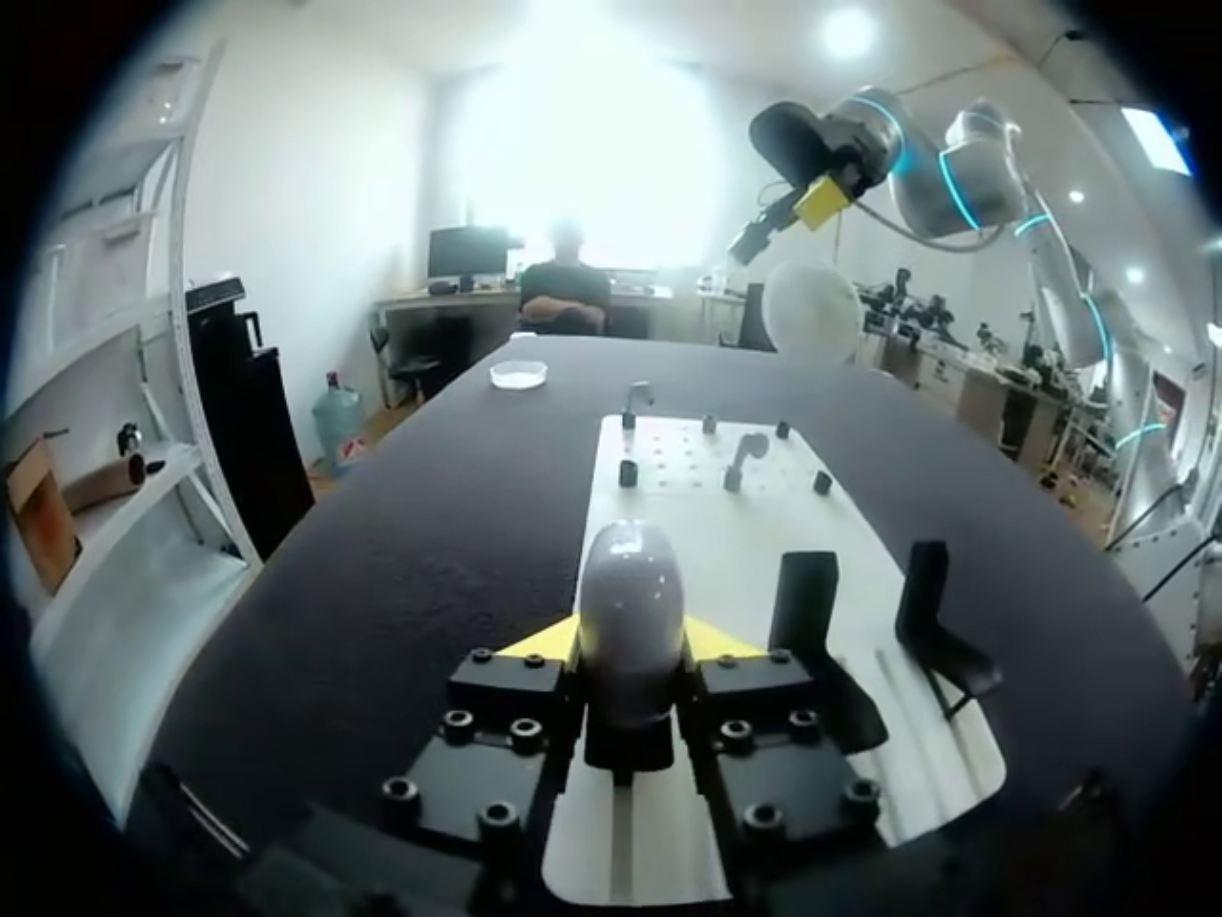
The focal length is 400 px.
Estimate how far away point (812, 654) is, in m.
0.108
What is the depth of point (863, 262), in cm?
227.8
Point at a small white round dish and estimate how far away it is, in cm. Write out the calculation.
Pixel: (516, 373)
Edges: (491, 376), (545, 376)
Apparent size = 545 - 491 = 54 px
Actual size ≈ 5.8 cm
Distance from the camera = focal length * actual size / apparent size = 400 * 5.8 / 54 = 43.0 cm
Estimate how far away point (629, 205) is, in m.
2.246
